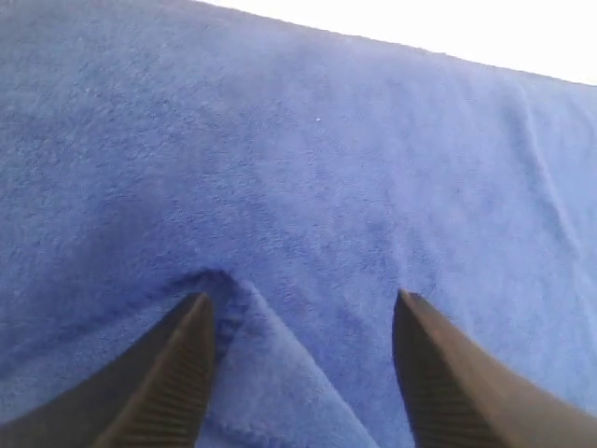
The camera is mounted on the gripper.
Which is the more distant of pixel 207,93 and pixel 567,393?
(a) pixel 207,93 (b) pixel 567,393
(b)
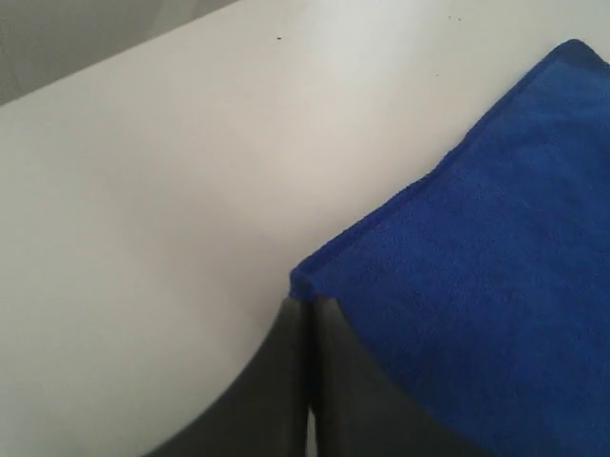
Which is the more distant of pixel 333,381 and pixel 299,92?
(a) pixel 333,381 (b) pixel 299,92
(b)
